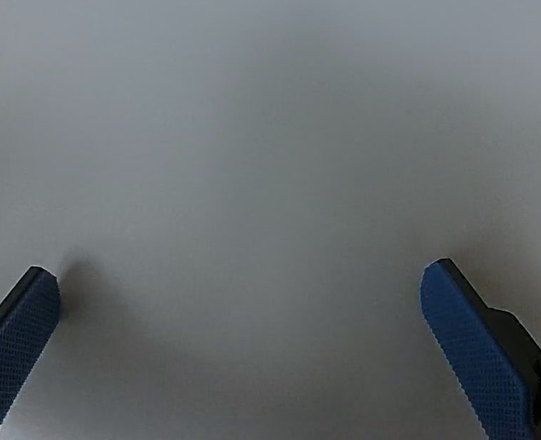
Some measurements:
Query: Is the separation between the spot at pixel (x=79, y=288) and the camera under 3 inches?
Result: No.
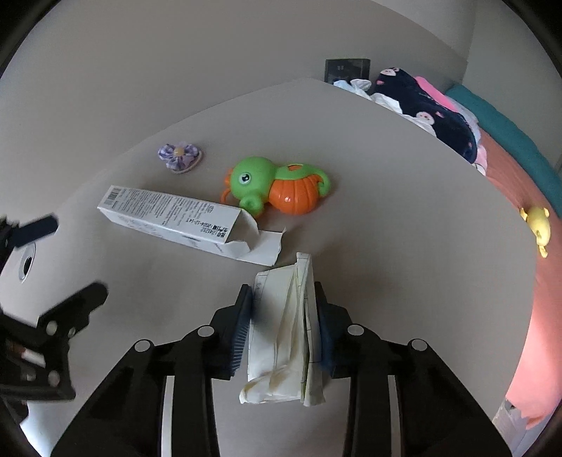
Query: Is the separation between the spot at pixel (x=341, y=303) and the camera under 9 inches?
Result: Yes.
